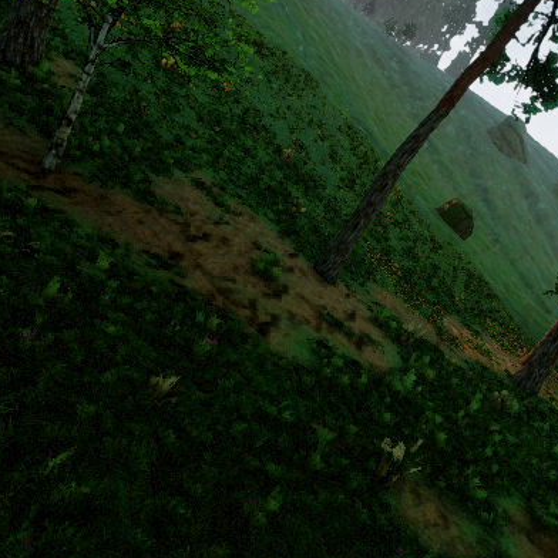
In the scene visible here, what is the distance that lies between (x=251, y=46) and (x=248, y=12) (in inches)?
338

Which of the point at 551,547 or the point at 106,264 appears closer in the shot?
the point at 106,264

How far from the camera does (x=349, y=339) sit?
32.7 ft

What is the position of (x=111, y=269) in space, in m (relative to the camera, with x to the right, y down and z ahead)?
(-2.29, -0.11, 6.44)

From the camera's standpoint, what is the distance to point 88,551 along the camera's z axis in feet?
10.6

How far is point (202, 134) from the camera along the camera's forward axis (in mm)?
18689

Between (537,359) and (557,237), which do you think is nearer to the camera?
(537,359)

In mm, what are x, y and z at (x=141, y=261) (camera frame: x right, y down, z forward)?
(-2156, -268, 7381)

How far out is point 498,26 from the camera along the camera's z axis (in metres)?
14.8

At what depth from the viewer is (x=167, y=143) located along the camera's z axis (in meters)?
15.6

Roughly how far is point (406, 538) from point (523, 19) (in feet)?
46.9

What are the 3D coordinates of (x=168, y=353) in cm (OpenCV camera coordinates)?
(-133, 92, 560)

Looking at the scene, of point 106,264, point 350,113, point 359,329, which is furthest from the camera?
point 350,113

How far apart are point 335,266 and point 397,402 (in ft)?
22.0

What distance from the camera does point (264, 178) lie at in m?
19.5

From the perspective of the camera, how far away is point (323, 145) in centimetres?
2806

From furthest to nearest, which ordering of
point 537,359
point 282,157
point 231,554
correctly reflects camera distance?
1. point 282,157
2. point 537,359
3. point 231,554

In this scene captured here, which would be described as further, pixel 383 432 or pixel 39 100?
pixel 39 100

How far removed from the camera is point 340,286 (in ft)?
49.7

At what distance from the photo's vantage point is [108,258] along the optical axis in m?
6.66

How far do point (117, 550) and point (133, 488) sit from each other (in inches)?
21.2

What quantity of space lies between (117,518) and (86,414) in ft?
3.19

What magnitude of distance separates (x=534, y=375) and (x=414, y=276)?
8.45m
